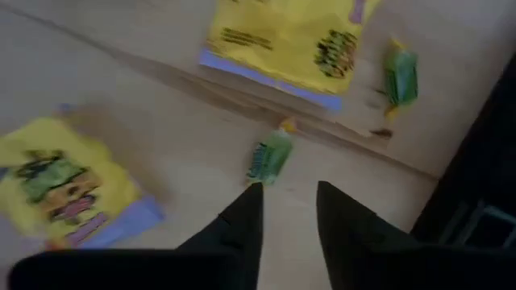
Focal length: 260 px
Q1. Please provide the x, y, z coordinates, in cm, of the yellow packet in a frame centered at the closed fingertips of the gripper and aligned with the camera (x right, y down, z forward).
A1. (0.1, -7.1, 2.0)

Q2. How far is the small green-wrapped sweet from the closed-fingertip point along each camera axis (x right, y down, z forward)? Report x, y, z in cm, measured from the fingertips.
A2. (-0.5, -1.3, 4.1)

